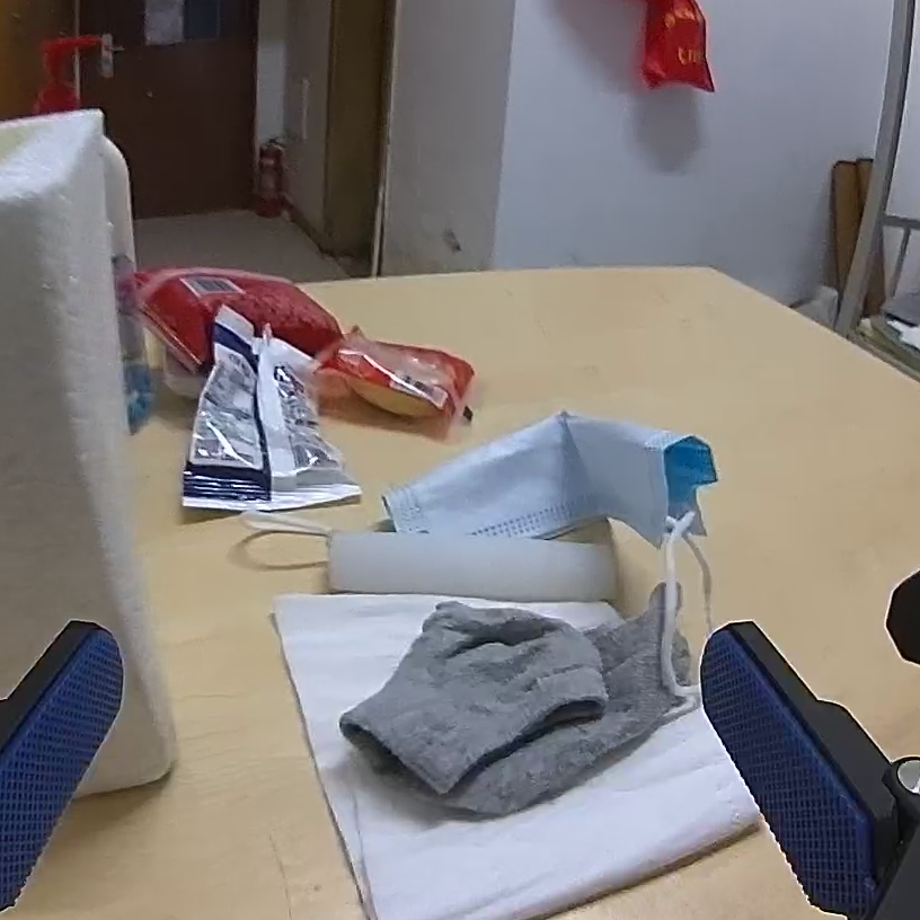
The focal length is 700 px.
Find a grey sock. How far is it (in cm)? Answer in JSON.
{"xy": [502, 707], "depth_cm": 18.6}
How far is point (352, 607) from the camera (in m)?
0.24
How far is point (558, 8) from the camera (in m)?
1.45
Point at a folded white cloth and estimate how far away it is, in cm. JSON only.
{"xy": [519, 837], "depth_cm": 15.9}
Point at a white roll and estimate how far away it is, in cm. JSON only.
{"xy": [474, 572], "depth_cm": 24.8}
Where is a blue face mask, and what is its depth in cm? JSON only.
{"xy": [553, 476], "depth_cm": 28.4}
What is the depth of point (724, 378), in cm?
43.8
